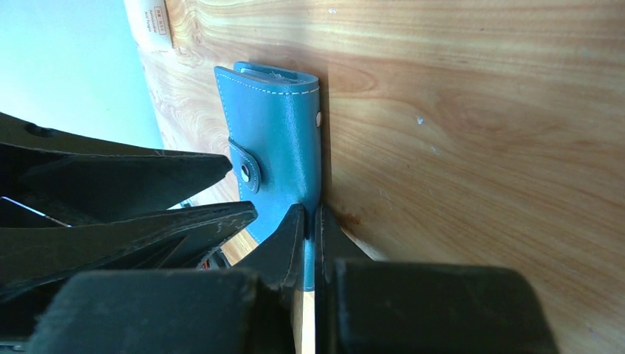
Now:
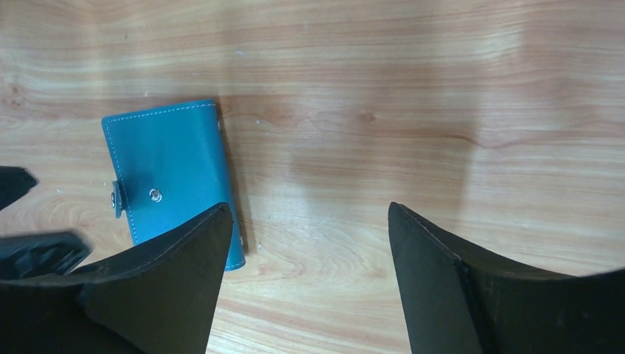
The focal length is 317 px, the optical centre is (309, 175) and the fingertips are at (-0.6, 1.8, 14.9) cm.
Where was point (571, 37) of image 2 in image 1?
out of view
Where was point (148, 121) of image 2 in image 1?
[249, 93]
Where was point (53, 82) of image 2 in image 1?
[213, 19]
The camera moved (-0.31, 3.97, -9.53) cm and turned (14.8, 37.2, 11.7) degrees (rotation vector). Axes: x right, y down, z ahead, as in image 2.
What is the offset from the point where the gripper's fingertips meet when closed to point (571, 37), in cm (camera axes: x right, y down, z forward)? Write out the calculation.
Same point in image 1: out of view, so can't triangulate
Estimated depth ≈ 13.2 cm
Right of the camera ≈ 11.1 cm
Down from the camera ≈ -5.8 cm
From the fingertips = (right, down, depth) − fingertips = (11.1, -5.8, 13.2) − (-0.6, 1.8, 14.9) = (11.7, -7.6, -1.7) cm
Would closing now pinch that exact spot? no
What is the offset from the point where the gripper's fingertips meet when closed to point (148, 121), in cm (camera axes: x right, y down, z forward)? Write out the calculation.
Same point in image 1: (249, 93)
Lens distortion: small
With the camera's turn undone = (249, 93) rotated by (-14.8, -37.2, -11.7) degrees = (-49, 209)
Shift in x = -49 − 148 = -197 px
Pixels from centre = -49 − 309 = -358 px
Depth = (focal length × move right − pixels from centre × move ahead) ÷ shift = (317 × (-0.31) − (-358) × (-9.53)) ÷ (-197) = (-98.27 − 3411.74) ÷ (-197) = -3510.01 ÷ (-197) = 17.8 cm
Right of the camera = (x − centre x) × depth ÷ focal length = (148 − 309) × 17.8 ÷ 317 = -9.0 cm
Down from the camera = (y − centre y) × depth ÷ focal length = (121 − 175) × 17.8 ÷ 317 = -3.0 cm
From the fingertips = (right, down, depth) − fingertips = (-9.0, -3.0, 17.8) − (-0.6, 1.8, 14.9) = (-8.4, -4.8, 2.9) cm
Would closing now pinch that exact spot? no
